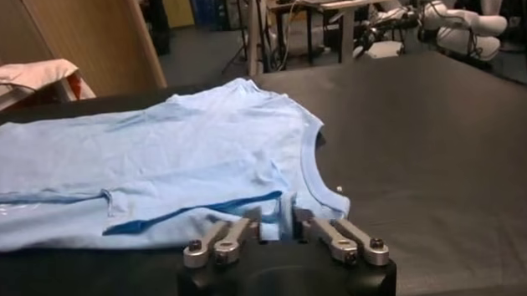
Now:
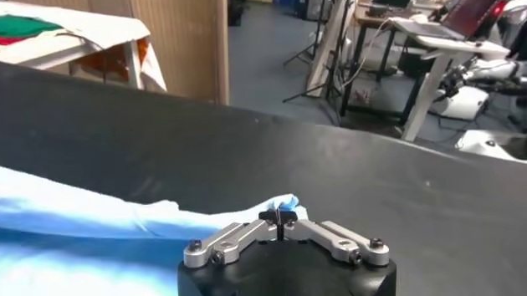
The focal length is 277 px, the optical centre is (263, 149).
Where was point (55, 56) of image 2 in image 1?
out of view
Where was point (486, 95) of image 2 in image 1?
[400, 44]
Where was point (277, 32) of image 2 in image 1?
[207, 48]
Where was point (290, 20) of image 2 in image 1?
[217, 34]
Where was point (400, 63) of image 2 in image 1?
[325, 41]
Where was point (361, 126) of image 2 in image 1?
hidden
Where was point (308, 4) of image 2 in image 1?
[228, 16]
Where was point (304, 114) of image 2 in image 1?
hidden
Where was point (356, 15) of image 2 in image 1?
[269, 6]
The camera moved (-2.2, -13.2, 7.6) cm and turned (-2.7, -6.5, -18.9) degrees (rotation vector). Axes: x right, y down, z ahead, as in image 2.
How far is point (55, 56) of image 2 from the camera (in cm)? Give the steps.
Same point in image 1: out of view, so can't triangulate
Depth ≈ 77.7 cm
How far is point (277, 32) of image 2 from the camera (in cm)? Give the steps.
Same point in image 1: (207, 48)
Lens distortion: small
With the camera's turn undone = (207, 48) rotated by (2.7, 6.5, 18.9) degrees = (276, 26)
Parallax in y = 26 - 32 = -6 px, too small to triangulate
Depth ≈ 459.7 cm
